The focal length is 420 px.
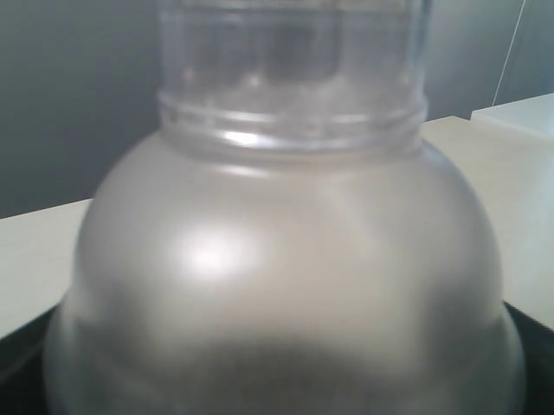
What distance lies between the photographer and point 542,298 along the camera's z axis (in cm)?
34.4

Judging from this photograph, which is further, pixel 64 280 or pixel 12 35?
pixel 12 35

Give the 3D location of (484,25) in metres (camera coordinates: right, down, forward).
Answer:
(0.696, -0.543, 1.436)

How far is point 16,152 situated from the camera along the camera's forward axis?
645mm

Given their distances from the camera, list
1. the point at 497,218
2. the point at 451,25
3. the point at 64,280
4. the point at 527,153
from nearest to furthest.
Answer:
the point at 64,280 < the point at 497,218 < the point at 527,153 < the point at 451,25

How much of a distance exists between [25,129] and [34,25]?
15.0 cm

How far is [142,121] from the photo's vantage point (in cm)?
74.4

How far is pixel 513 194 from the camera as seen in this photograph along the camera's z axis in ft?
1.704

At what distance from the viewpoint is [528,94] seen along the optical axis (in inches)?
72.72

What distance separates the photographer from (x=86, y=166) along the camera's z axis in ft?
2.329

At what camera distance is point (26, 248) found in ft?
1.258

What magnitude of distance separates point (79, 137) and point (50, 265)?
0.380 m

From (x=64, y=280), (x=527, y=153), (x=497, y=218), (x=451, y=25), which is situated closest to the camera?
(x=64, y=280)

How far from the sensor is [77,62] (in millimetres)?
648

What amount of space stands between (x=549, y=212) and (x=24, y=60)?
0.702 metres

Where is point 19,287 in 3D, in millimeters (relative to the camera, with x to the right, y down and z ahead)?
(-199, 77, 335)

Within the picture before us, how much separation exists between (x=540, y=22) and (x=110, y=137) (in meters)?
1.705

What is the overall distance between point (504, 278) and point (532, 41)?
5.537 feet

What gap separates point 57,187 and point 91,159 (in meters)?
0.068

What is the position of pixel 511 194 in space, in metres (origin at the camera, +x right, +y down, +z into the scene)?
(0.283, 0.008, 0.517)

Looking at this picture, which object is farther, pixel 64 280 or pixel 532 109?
pixel 532 109

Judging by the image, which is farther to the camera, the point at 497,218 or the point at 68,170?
the point at 68,170

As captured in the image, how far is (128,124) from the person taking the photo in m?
0.730
